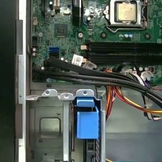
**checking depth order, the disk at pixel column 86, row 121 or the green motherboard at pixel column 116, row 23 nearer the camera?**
The disk.

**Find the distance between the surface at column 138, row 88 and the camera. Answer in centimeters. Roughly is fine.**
28cm.

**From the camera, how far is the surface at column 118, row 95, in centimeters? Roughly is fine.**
27cm.

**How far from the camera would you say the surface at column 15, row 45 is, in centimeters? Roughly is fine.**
18cm.

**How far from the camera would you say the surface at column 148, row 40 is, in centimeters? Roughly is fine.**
34cm.

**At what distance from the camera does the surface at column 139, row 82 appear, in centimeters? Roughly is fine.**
29cm.

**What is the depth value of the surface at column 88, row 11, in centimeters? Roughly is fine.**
34cm.

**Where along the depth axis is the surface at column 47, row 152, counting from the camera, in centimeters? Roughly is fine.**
34cm.

